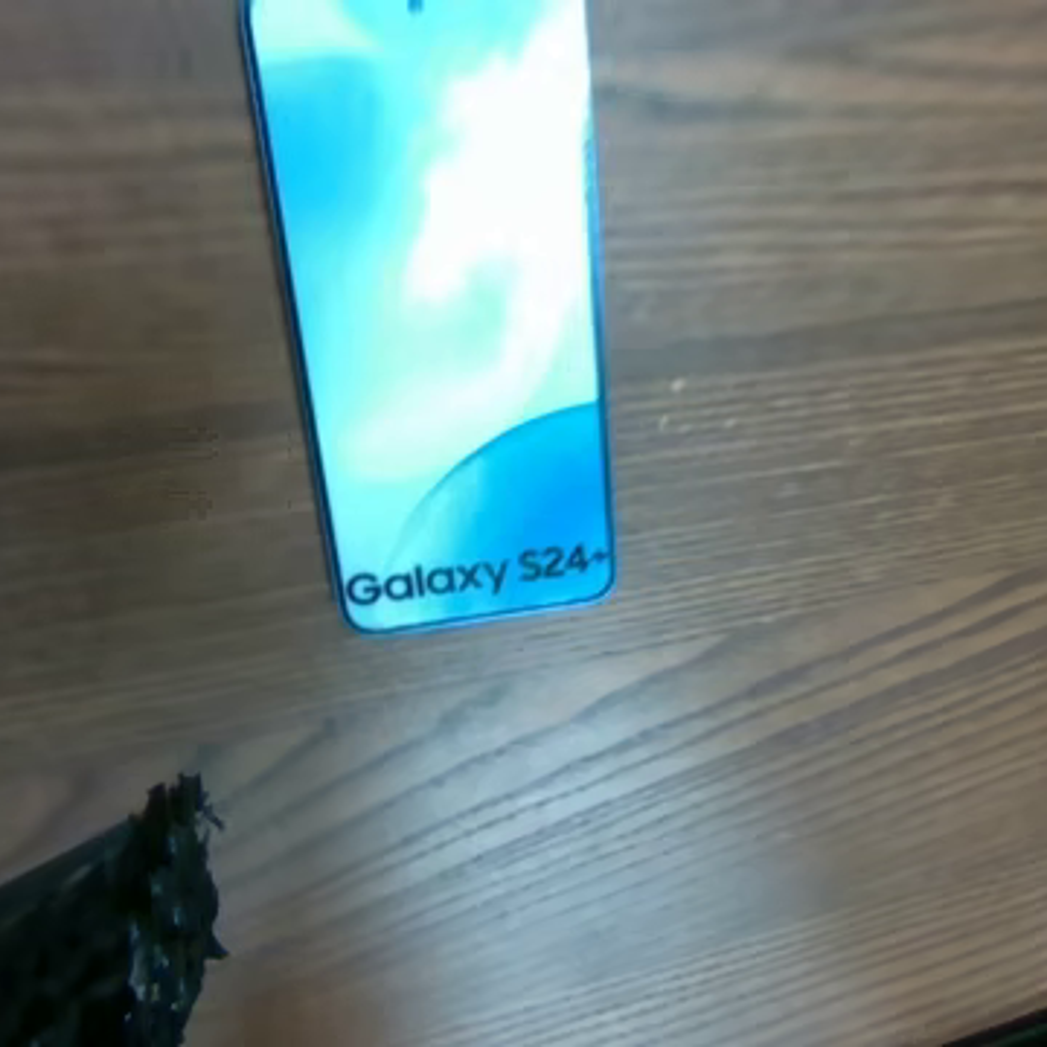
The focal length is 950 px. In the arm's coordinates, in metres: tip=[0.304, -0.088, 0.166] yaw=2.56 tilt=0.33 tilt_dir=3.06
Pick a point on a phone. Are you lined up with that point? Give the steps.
Phone: at (420, 97)
Spot straight below the gripper: (479, 475)
Error right in the picture ~ -0.010 m
Error up in the picture ~ 0.089 m
Picture right, in the arm's axes = (cos(yaw), sin(yaw)) = (cos(2.56), sin(2.56)) = (-0.836, 0.549)
Picture up, in the arm's axes = (-sin(yaw), cos(yaw)) = (-0.549, -0.836)
Move = error right * picture right + error up * picture up = -0.010 * (-0.836, 0.549) + 0.089 * (-0.549, -0.836) = (-0.041, -0.080) m
Target = tip + move = (0.304, -0.088) + (-0.041, -0.080) = (0.263, -0.168) m
Distance to move = sqrt((-0.041)**2 + (-0.080)**2) = 0.090 m
Lined up (within 0.02 m)? 0.090 >= 0.02, so no
